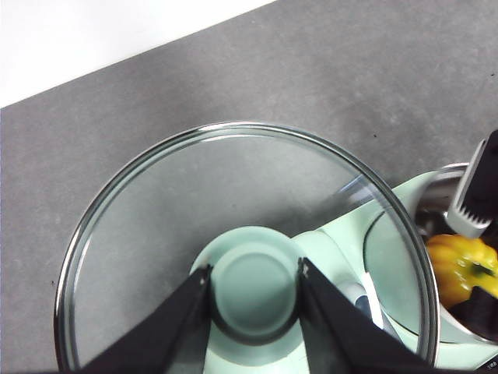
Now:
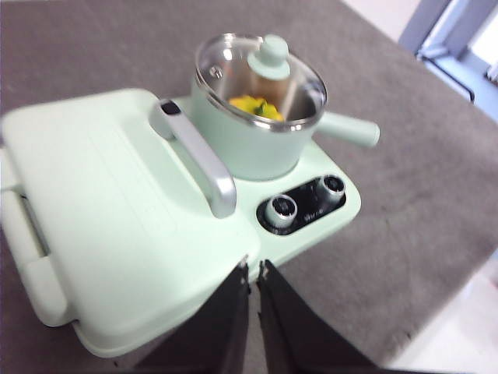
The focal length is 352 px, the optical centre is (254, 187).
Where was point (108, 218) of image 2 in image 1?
out of view
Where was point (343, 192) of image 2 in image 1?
out of view
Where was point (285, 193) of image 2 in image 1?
[493, 361]
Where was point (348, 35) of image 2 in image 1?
out of view
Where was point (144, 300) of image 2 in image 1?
out of view
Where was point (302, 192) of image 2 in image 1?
out of view
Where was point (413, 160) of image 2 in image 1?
out of view
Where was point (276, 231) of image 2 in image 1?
out of view
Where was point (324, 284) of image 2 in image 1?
out of view
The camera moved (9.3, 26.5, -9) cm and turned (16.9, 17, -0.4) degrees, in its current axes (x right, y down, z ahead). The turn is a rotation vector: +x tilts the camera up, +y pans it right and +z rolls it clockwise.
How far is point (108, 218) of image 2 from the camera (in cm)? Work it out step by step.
Same point in image 1: out of view, so can't triangulate
Depth by eye ≈ 30.9 cm
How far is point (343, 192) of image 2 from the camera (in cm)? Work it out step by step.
Same point in image 1: out of view, so can't triangulate
Depth by eye ≈ 42.9 cm
